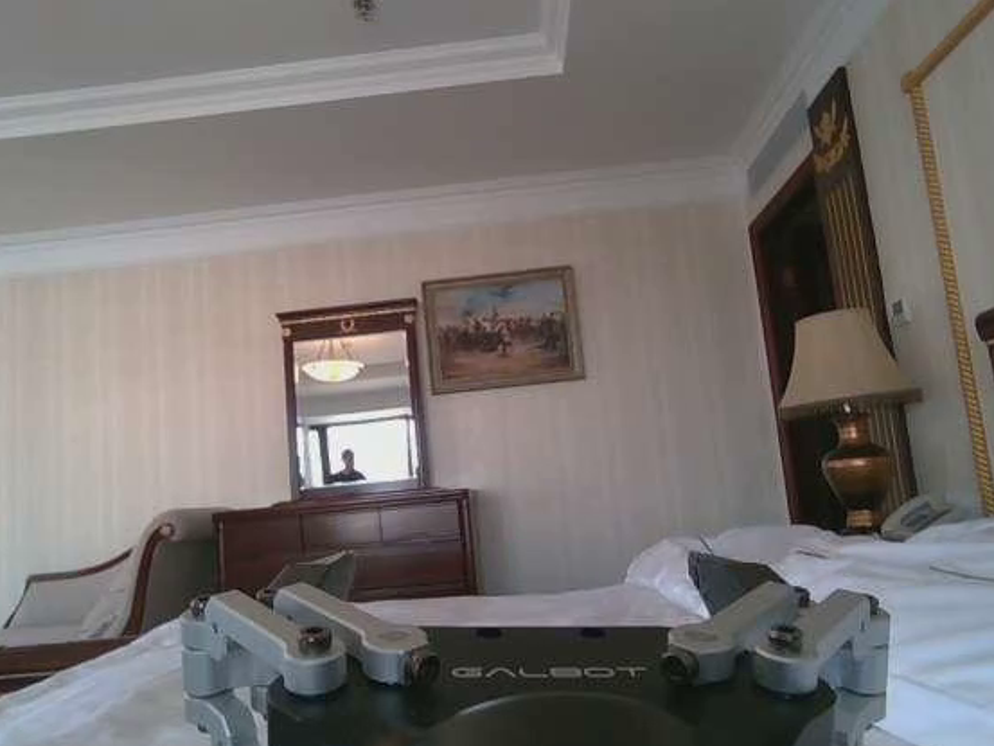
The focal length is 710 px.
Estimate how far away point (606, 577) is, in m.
3.46
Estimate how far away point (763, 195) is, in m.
3.42
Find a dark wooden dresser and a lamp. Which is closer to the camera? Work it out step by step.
Dark wooden dresser: pixel (408, 538), depth ≈ 308.0 cm
Lamp: pixel (847, 371), depth ≈ 217.3 cm
Comparison: 217.3 < 308.0
Answer: lamp
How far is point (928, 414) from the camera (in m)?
2.21
